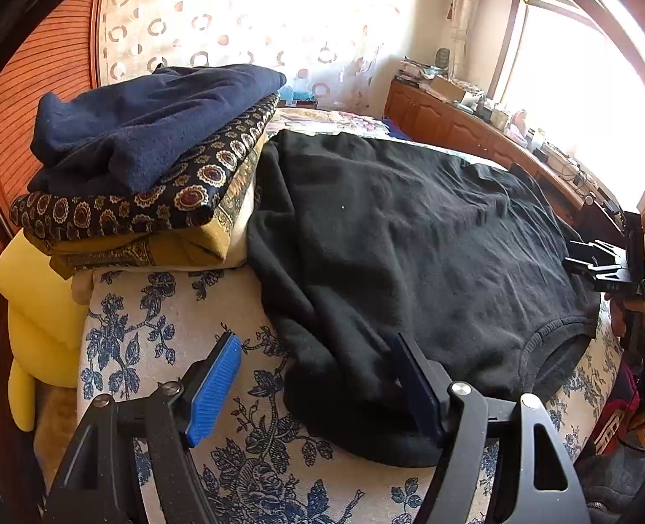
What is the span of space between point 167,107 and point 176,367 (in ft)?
0.49

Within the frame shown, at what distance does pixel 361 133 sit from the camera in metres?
1.10

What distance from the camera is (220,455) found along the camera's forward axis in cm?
8.5

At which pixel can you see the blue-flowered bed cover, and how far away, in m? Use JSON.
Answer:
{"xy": [162, 309], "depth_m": 0.127}

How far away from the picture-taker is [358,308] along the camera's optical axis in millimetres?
133

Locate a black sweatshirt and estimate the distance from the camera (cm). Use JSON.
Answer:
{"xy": [407, 250], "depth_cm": 17.2}

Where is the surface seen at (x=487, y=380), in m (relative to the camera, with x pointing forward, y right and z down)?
(0.117, 0.096, 0.067)

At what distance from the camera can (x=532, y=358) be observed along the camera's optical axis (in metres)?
0.13

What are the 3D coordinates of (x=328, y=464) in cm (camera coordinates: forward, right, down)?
(9.1, 0.3, 9.0)

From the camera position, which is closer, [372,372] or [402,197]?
[372,372]

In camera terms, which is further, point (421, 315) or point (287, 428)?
point (421, 315)

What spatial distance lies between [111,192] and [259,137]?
119mm

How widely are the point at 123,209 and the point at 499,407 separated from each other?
0.561 ft

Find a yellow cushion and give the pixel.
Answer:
[36,309]

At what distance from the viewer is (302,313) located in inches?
5.07

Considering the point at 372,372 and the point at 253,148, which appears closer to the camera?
the point at 372,372

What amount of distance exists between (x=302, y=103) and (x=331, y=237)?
1.79 m

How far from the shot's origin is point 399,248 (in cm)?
17.0

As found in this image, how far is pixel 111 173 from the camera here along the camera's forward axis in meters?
0.09

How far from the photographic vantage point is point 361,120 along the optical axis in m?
1.26
